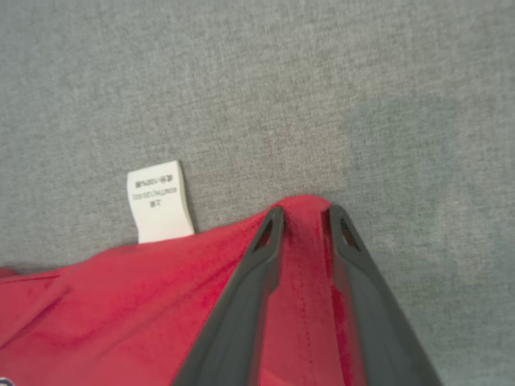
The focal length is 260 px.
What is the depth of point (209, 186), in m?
0.109
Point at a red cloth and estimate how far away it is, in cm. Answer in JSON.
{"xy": [94, 322], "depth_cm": 12.4}
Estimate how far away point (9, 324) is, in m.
0.133
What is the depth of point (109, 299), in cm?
11.9
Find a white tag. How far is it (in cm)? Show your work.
Location: (156, 194)
Endpoints: (151, 166), (166, 239)
Size in the image = sqrt((166 - 151)**2 + (239 - 166)**2) = 75 px
True size ~ 3.1 cm
Depth = focal length * true size / size in the image = 260 * 3.1 / 75 = 10.7 cm
